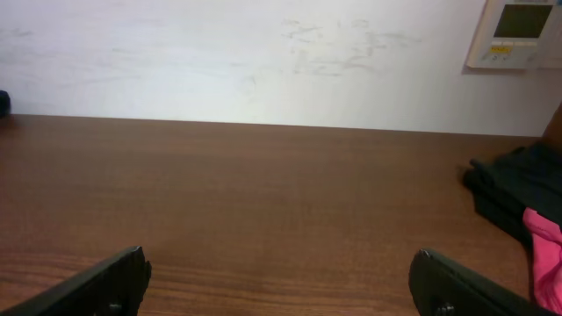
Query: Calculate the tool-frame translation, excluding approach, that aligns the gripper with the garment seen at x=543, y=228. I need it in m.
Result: right: 0.308 metres / down: 0.142 metres
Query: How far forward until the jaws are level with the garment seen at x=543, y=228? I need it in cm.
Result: approximately 19.7 centimetres
